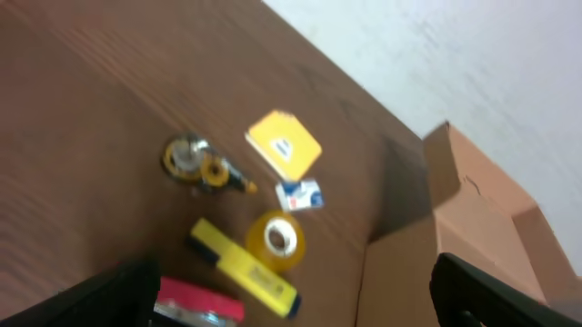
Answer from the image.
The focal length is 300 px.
Query: Tell me how far the end effector's fingertips are from the red stapler @ column 200, row 299. Report lengths in inches.
Result: About 6.0 in.
